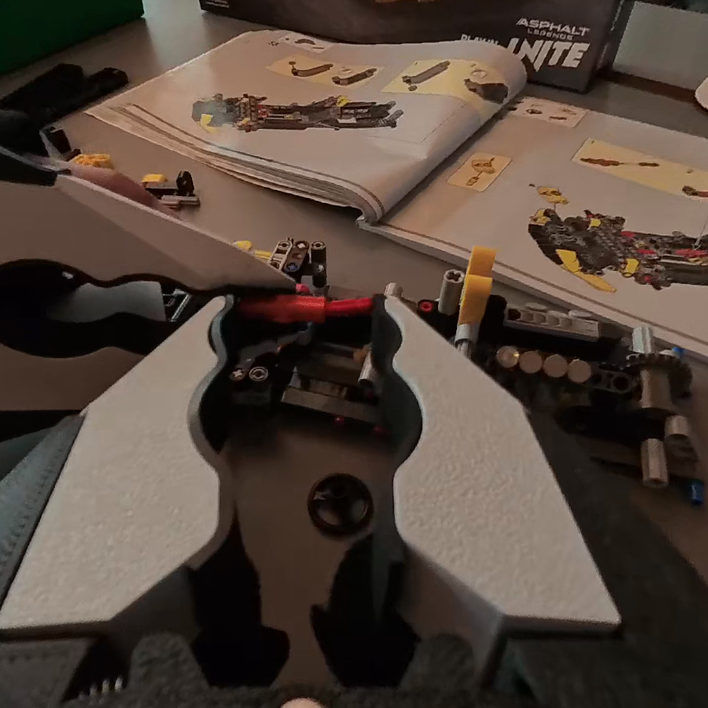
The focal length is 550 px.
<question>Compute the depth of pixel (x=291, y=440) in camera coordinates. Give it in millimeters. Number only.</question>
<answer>219</answer>
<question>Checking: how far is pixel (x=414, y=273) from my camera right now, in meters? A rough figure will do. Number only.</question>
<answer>0.29</answer>
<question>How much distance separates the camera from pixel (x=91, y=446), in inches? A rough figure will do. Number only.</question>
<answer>3</answer>
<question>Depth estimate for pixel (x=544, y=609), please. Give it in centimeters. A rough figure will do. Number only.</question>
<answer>7</answer>
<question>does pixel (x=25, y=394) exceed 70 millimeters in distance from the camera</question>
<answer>Yes</answer>
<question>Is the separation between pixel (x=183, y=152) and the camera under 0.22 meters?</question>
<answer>No</answer>
